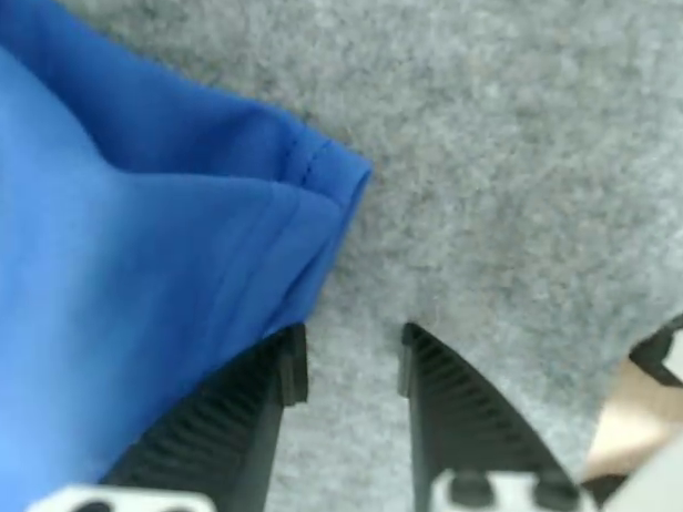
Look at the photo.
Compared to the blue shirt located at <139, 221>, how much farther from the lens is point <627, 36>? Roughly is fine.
26 mm
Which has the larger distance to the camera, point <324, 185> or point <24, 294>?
Point <324, 185>
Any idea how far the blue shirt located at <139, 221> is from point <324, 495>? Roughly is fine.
104 mm
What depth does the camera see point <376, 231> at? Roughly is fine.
114 mm
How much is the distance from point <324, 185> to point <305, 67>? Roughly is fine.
24 mm
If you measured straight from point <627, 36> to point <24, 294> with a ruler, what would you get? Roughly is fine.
118 mm
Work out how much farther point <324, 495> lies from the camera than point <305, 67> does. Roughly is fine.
41 mm
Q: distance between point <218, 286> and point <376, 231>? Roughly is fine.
38 mm
